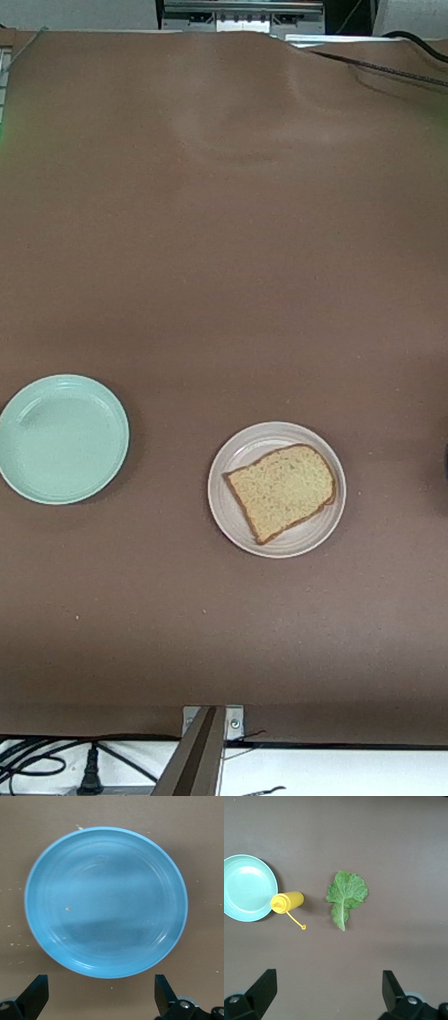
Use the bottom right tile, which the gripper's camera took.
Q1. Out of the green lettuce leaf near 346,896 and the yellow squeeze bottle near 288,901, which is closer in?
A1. yellow squeeze bottle

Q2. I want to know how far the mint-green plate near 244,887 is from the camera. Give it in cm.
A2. 56.0

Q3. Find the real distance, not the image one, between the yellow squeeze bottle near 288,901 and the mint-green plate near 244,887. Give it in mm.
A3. 221

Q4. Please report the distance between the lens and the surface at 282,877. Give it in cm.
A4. 55.5

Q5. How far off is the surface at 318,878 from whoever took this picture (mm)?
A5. 548

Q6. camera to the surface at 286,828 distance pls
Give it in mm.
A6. 533

